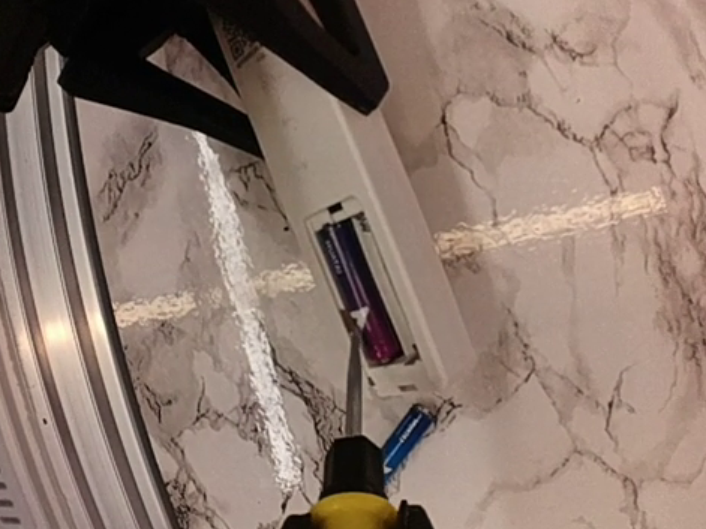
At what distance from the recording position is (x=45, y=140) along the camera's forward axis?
0.677 ft

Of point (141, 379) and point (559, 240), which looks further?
point (141, 379)

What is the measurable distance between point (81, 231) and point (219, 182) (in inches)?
2.74

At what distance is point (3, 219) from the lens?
21.1 centimetres

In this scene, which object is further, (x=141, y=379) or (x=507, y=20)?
(x=141, y=379)

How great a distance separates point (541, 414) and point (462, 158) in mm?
104

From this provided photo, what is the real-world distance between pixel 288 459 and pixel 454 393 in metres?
0.073

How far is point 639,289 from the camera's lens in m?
0.183

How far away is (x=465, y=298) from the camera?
0.626 ft

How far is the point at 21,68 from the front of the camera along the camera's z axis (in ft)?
0.260

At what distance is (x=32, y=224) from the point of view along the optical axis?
20.9cm

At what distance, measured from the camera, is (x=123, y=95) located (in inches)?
5.42

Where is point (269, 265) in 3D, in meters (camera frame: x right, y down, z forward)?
(-0.032, 0.001, 0.198)

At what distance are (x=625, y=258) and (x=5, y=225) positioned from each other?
0.276 m

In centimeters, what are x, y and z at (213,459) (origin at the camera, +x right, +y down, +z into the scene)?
(-5.9, 8.3, 20.5)

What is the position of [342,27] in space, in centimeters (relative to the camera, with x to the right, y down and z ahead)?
(-0.3, -6.5, 13.3)

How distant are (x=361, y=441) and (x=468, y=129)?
126 mm

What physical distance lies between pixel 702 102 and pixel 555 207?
0.276 feet

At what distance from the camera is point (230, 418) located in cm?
20.3

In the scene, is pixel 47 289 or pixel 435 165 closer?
pixel 435 165

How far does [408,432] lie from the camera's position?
18.8cm
